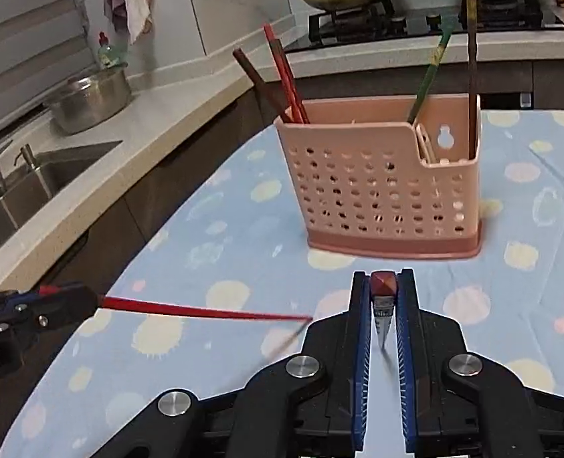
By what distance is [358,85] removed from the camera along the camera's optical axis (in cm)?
92.7

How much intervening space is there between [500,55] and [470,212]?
1.949 ft

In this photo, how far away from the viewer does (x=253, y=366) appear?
34.9 centimetres

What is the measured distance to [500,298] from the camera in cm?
31.9

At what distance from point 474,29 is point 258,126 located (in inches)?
32.25

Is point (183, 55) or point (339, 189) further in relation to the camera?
point (183, 55)

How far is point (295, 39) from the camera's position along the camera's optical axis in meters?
1.223

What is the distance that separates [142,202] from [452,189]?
1.877ft

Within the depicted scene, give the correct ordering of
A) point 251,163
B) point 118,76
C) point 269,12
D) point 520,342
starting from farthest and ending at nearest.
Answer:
point 269,12 → point 118,76 → point 251,163 → point 520,342

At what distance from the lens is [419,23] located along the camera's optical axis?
0.968 metres

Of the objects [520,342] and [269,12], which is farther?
[269,12]

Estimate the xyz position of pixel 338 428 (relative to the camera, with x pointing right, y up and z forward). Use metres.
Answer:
(0.008, -0.036, 0.067)

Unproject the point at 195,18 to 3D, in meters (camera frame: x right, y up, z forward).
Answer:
(-0.257, 0.543, 0.994)

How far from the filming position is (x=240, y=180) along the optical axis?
0.630 meters

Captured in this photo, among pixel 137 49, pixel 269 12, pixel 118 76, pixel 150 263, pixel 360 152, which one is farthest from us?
pixel 269 12

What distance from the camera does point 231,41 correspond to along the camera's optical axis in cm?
114.5

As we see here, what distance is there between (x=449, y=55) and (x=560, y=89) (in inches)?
10.63

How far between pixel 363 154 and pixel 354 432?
0.999ft

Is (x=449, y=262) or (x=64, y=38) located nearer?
(x=449, y=262)

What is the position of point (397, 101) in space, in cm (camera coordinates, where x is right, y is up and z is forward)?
(10.7, 12.0, 36.9)

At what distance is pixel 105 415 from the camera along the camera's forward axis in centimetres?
34.3

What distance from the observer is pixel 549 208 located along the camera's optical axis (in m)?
0.379

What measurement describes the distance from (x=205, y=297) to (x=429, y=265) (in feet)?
0.767
